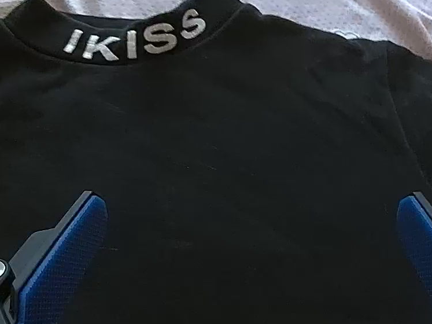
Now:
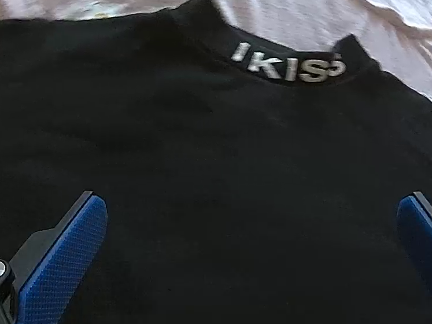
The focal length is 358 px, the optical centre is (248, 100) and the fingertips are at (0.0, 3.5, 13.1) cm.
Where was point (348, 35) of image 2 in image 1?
out of view
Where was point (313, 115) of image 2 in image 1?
[169, 90]
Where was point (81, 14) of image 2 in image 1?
out of view
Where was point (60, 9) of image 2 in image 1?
out of view
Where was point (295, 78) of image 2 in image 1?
[137, 54]
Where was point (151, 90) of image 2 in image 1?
out of view
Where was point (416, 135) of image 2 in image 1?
[321, 84]
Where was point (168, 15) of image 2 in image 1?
out of view
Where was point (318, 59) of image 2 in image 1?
[160, 23]
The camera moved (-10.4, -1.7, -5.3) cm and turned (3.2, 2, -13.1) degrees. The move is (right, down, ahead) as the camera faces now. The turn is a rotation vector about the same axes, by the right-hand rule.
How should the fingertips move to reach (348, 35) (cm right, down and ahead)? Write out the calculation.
Match in image 1: out of view, so can't triangulate
Depth ≈ 29.5 cm
Right of the camera ≈ 8.6 cm
Down from the camera ≈ -5.5 cm
Offset = (right, down, depth) - fingertips = (8.6, -5.5, 29.5) - (0.0, 3.5, 13.1) = (8.6, -9.0, 16.4) cm
Between the fingers? no
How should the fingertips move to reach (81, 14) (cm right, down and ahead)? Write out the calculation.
Match in image 1: out of view, so can't triangulate
Depth ≈ 24.2 cm
Right of the camera ≈ -12.5 cm
Down from the camera ≈ -6.5 cm
Offset = (right, down, depth) - fingertips = (-12.5, -6.5, 24.2) - (0.0, 3.5, 13.1) = (-12.5, -10.0, 11.1) cm
Between the fingers? no
